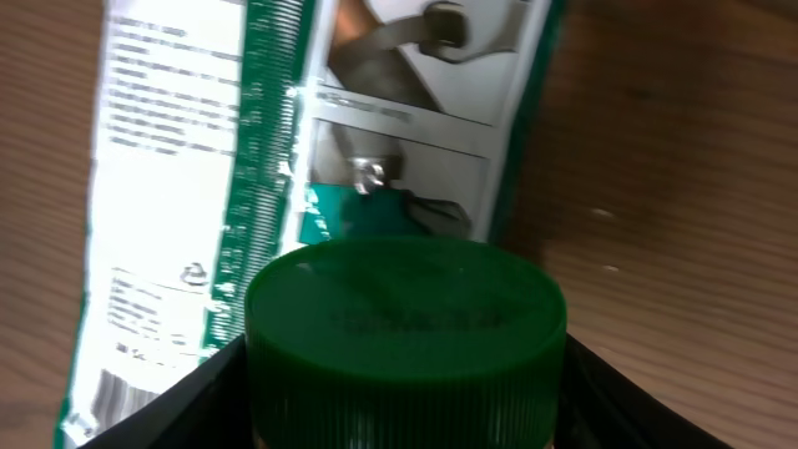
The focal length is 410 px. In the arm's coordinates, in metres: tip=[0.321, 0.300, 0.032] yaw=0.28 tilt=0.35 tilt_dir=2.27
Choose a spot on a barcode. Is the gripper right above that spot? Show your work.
Barcode: pixel (120, 399)
Spot straight below the gripper: (413, 312)
Error right in the picture ≈ -0.102 m
Error up in the picture ≈ -0.033 m
Picture right, in the arm's axes = (cos(yaw), sin(yaw)) = (cos(0.28), sin(0.28)) = (0.961, 0.276)
Picture up, in the arm's axes = (-sin(yaw), cos(yaw)) = (-0.276, 0.961)
Move = error right · picture right + error up · picture up = -0.102 · (0.961, 0.276) + (-0.033) · (-0.276, 0.961) = (-0.089, -0.060) m
New position = tip + move = (0.321, 0.300) + (-0.089, -0.060) = (0.232, 0.240) m
Distance to move = √((-0.089)² + (-0.060)²) = 0.107 m
Lined up (within 0.02 m)? 0.107 ≥ 0.02, so no
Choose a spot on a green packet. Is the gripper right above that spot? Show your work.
Green packet: pixel (312, 122)
Spot straight below the gripper: (413, 312)
Error right in the picture ≈ -0.028 m
Error up in the picture ≈ 0.060 m
Picture right, in the arm's axes = (cos(yaw), sin(yaw)) = (cos(0.28), sin(0.28)) = (0.961, 0.276)
Picture up, in the arm's axes = (-sin(yaw), cos(yaw)) = (-0.276, 0.961)
Move = error right · picture right + error up · picture up = -0.028 · (0.961, 0.276) + 0.060 · (-0.276, 0.961) = (-0.043, 0.050) m
New position = tip + move = (0.321, 0.300) + (-0.043, 0.050) = (0.278, 0.350) m
Distance to move = √((-0.043)² + 0.050²) = 0.066 m
Lined up (within 0.02 m)? 0.066 ≥ 0.02, so no
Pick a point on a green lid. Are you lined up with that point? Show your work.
Green lid: pixel (405, 326)
Spot straight below the gripper: (413, 312)
Error right in the picture ≈ 0.005 m
Error up in the picture ≈ 0.018 m, after correcting for the viewing angle (in raw pixels, the point is below the landing spot)
Picture right, in the arm's axes = (cos(yaw), sin(yaw)) = (cos(0.28), sin(0.28)) = (0.961, 0.276)
Picture up, in the arm's axes = (-sin(yaw), cos(yaw)) = (-0.276, 0.961)
Move = error right · picture right + error up · picture up = 0.005 · (0.961, 0.276) + 0.018 · (-0.276, 0.961) = (0.000, 0.019) m
New position = tip + move = (0.321, 0.300) + (0.000, 0.019) = (0.321, 0.319) m
Distance to move = √(0.000² + 0.019²) = 0.019 m
Lined up (within 0.02 m)? 0.019 < 0.02, so yes
